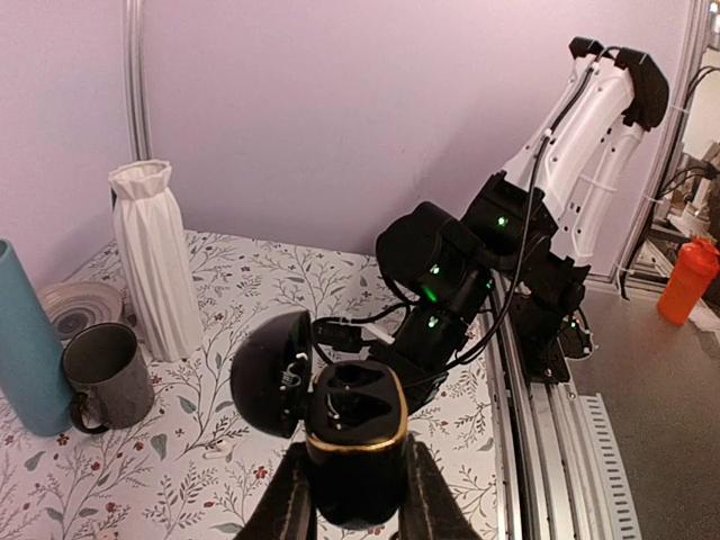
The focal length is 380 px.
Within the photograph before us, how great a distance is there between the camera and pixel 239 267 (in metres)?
0.637

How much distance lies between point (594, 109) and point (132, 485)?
0.583m

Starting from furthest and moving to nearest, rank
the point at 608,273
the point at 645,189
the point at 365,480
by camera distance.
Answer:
the point at 608,273
the point at 645,189
the point at 365,480

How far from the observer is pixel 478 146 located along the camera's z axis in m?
0.616

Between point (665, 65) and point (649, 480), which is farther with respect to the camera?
point (665, 65)

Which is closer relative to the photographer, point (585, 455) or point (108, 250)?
point (585, 455)

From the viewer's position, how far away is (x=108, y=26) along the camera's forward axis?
515 mm

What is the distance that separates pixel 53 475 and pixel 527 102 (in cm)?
83.1

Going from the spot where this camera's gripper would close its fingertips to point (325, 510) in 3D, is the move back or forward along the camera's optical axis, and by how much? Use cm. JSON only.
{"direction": "back", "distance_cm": 2.0}

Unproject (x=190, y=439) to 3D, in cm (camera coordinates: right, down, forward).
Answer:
(-17.5, 18.5, 35.4)

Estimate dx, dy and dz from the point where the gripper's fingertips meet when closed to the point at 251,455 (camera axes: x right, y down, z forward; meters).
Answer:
(-0.107, 0.142, 0.256)

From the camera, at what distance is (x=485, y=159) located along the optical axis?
2.053 feet

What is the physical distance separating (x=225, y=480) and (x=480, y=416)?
0.291m

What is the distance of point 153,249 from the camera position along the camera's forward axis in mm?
360

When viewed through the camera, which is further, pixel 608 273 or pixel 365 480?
pixel 608 273

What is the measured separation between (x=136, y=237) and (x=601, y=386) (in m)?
0.611

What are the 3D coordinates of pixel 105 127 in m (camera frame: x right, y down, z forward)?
(-0.477, -0.261, 0.592)

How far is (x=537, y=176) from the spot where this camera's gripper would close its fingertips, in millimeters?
309

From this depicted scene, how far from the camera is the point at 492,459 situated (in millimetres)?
361

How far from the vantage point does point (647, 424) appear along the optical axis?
384mm

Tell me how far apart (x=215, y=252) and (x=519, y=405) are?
556mm

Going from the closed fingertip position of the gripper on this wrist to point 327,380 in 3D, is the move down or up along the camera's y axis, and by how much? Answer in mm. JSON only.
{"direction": "up", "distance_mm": 25}

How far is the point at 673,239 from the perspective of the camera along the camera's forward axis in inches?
36.37

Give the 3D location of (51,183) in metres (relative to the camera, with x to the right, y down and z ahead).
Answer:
(-0.506, -0.134, 0.490)

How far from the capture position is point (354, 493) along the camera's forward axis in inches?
2.76

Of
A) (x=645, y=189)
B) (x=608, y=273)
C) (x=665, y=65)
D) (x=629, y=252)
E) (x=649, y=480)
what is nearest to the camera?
(x=649, y=480)

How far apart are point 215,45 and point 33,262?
49.2 cm
